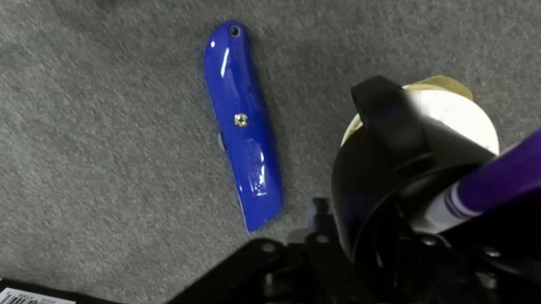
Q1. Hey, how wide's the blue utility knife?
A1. 0.034 meters

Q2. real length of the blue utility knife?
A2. 0.137 meters

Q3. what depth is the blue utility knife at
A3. 0.251 meters

